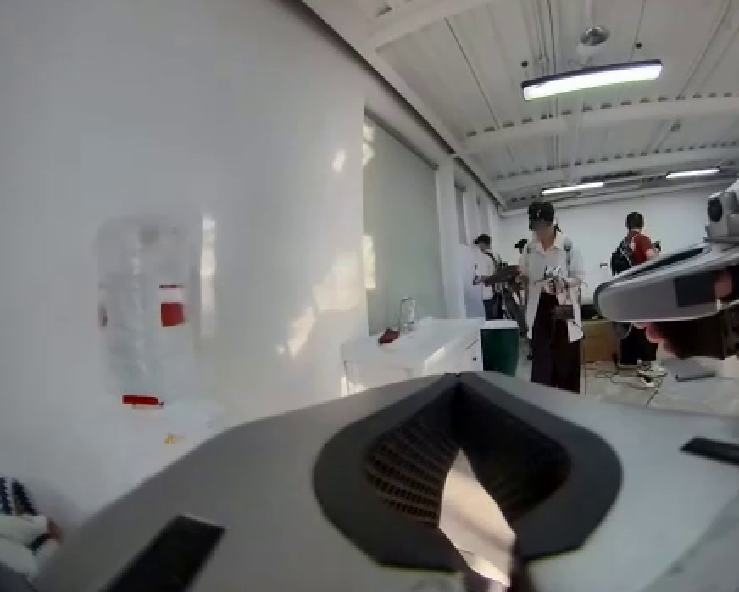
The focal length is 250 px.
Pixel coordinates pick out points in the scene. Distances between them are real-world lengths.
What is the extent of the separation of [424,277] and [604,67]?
2.373 metres

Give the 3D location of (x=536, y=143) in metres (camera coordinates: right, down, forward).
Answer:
(2.053, -1.934, 2.391)

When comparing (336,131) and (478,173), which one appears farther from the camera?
(478,173)

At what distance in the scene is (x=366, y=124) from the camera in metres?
1.793

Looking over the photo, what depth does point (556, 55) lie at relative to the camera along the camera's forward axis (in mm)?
1064

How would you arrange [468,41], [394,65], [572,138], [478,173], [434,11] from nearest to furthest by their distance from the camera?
[434,11]
[468,41]
[394,65]
[572,138]
[478,173]

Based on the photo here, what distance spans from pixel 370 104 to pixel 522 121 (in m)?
1.808

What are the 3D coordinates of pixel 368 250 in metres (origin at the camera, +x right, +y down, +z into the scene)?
(-0.012, -0.317, 1.796)

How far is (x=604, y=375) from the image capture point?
1.732 meters

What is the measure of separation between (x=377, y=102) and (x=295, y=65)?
0.827 m

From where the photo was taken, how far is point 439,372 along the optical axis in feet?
4.206

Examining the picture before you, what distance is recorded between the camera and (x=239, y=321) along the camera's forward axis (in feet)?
3.338

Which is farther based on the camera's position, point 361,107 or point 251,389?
point 361,107

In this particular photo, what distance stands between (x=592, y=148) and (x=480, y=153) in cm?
169.1

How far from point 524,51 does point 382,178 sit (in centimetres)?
157.1

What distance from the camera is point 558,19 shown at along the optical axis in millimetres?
755

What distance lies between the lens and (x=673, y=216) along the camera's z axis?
210.5cm

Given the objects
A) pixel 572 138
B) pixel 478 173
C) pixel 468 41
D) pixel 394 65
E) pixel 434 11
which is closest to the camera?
pixel 434 11

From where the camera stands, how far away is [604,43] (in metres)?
0.597

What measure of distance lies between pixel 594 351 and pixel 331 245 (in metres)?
2.732

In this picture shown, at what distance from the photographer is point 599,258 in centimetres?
302.2

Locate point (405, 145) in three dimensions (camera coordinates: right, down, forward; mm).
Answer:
(301, -1503, 2269)

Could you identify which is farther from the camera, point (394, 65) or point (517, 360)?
point (517, 360)
